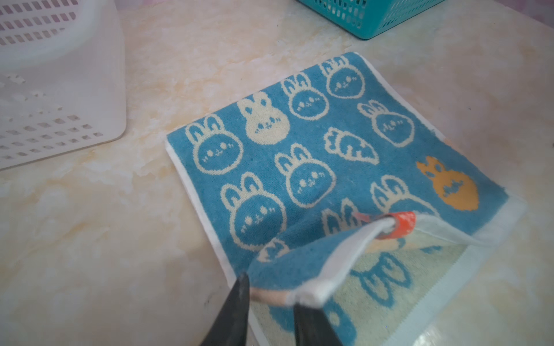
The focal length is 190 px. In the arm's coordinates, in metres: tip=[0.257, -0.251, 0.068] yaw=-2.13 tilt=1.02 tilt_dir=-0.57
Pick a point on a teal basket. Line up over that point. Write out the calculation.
Teal basket: pixel (364, 17)
Spot straight below the gripper: (266, 290)
Offset right in the picture ≈ 0.142 m
Offset up in the picture ≈ 0.323 m
Picture right, in the arm's axes = (cos(yaw), sin(yaw)) = (cos(-2.13), sin(-2.13)) = (-0.531, -0.848)
Picture up, in the arm's axes = (-sin(yaw), cos(yaw)) = (0.848, -0.531)
Move = offset right * picture right + offset up * picture up = 0.142 * (-0.531, -0.848) + 0.323 * (0.848, -0.531) = (0.199, -0.292) m
Goal = tip + move = (0.257, -0.251) + (0.199, -0.292) = (0.456, -0.543) m
Distance to move = sqrt(0.199^2 + (-0.292)^2) = 0.353 m
Lined up before moving (within 0.02 m)? 0.353 >= 0.02, so no
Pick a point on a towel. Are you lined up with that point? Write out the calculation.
Towel: pixel (322, 150)
Spot straight below the gripper: (266, 290)
Offset right in the picture ≈ 0.056 m
Offset up in the picture ≈ 0.115 m
Picture right, in the arm's axes = (cos(yaw), sin(yaw)) = (cos(-2.13), sin(-2.13)) = (-0.531, -0.848)
Picture up, in the arm's axes = (-sin(yaw), cos(yaw)) = (0.848, -0.531)
Move = offset right * picture right + offset up * picture up = 0.056 * (-0.531, -0.848) + 0.115 * (0.848, -0.531) = (0.068, -0.109) m
Goal = tip + move = (0.257, -0.251) + (0.068, -0.109) = (0.325, -0.360) m
Distance to move = sqrt(0.068^2 + (-0.109)^2) = 0.128 m
Lined up (within 0.02 m)? 0.128 >= 0.02, so no
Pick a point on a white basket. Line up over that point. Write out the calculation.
White basket: pixel (62, 53)
Spot straight below the gripper: (266, 290)
Offset right in the picture ≈ -0.120 m
Offset up in the picture ≈ 0.108 m
Picture right, in the arm's axes = (cos(yaw), sin(yaw)) = (cos(-2.13), sin(-2.13)) = (-0.531, -0.848)
Picture up, in the arm's axes = (-sin(yaw), cos(yaw)) = (0.848, -0.531)
Move = offset right * picture right + offset up * picture up = -0.120 * (-0.531, -0.848) + 0.108 * (0.848, -0.531) = (0.155, 0.044) m
Goal = tip + move = (0.257, -0.251) + (0.155, 0.044) = (0.412, -0.207) m
Distance to move = sqrt(0.155^2 + 0.044^2) = 0.161 m
Lined up before moving (within 0.02 m)? 0.161 >= 0.02, so no
